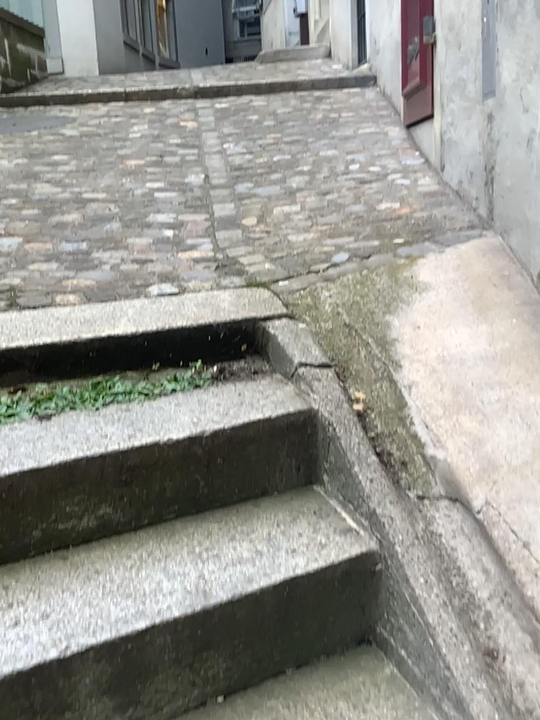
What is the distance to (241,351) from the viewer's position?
6.92 ft

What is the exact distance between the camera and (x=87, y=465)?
1.55 m

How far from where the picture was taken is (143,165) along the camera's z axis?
3.92 metres

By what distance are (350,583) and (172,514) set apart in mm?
369

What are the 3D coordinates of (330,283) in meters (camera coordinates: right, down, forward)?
(0.17, -0.21, 2.38)

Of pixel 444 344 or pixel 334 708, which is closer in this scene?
pixel 334 708

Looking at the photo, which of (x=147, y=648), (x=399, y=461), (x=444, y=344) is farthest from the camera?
(x=444, y=344)

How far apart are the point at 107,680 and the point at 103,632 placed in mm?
80

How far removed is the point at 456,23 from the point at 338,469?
201cm

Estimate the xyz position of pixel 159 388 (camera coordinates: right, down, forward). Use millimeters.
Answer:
(-238, 62, 1860)

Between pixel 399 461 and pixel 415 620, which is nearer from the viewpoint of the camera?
pixel 415 620

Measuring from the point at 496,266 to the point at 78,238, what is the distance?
1.37m

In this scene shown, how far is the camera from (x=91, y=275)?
251cm

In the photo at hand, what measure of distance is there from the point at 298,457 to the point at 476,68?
1643mm

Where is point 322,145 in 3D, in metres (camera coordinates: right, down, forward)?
(0.24, -0.99, 4.07)

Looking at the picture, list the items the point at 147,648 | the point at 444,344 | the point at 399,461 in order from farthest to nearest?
the point at 444,344
the point at 399,461
the point at 147,648

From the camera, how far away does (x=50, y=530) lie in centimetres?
153

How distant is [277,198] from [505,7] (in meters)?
1.10

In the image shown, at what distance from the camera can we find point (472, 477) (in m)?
1.59

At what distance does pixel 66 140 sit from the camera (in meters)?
4.54

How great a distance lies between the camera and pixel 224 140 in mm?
4338

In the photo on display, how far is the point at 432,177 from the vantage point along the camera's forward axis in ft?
11.1
